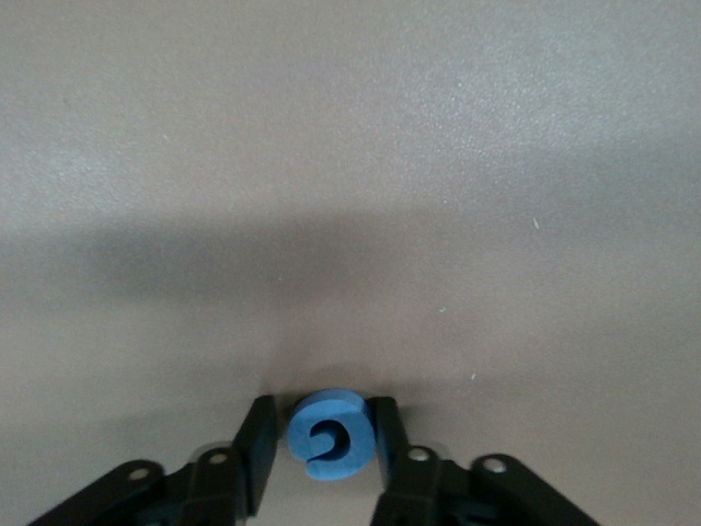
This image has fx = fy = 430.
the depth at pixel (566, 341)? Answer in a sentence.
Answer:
That's 14.8 cm.
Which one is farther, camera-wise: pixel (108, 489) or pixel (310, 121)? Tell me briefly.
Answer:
Pixel (310, 121), I'd say.
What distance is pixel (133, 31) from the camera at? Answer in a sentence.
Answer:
It's 13.3 cm away.
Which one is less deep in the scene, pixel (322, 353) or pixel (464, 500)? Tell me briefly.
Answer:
Pixel (464, 500), I think.
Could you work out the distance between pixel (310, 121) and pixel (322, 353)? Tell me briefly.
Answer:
Around 7.9 cm.
